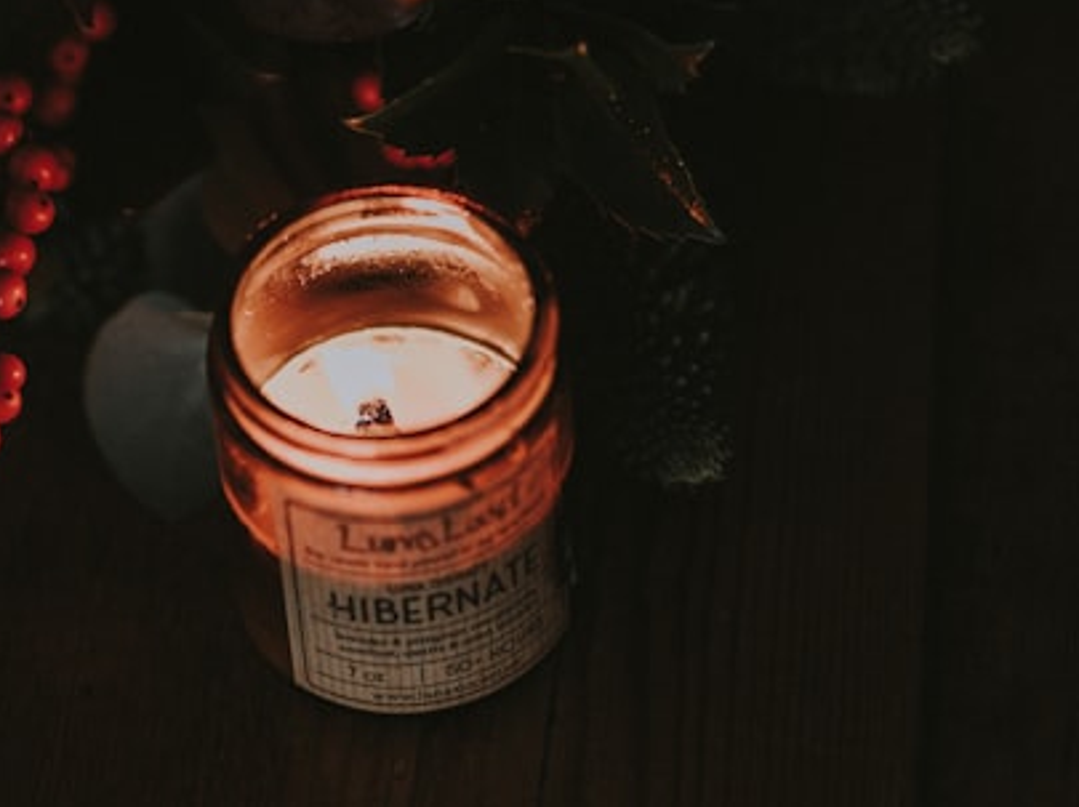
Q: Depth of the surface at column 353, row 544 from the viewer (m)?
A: 0.883 m.
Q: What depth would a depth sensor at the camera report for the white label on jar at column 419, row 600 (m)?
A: 0.899 m.
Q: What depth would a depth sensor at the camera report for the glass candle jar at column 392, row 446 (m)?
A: 0.868 m.
